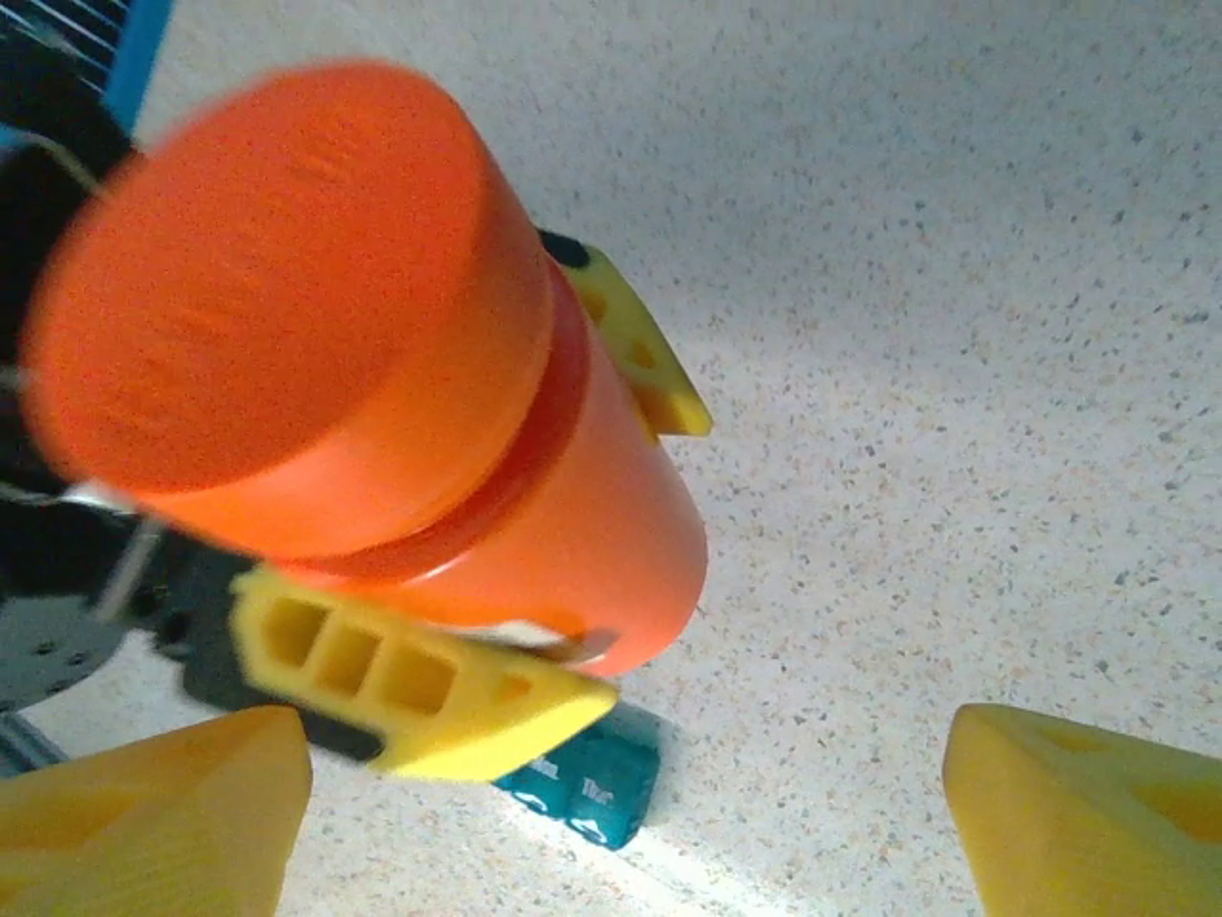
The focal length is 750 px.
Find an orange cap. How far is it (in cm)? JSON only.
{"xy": [291, 339], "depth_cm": 6.4}
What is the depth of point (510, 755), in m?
0.128
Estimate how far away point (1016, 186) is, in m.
0.297
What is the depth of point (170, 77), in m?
0.577
